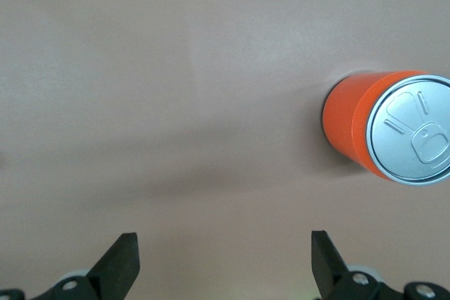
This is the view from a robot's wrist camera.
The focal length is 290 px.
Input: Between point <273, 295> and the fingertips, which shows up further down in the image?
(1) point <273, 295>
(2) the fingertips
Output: 1
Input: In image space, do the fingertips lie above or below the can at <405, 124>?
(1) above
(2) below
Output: 2
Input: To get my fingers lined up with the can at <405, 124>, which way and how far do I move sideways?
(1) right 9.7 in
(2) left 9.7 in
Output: 1
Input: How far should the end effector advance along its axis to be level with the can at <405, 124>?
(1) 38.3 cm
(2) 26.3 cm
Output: 2
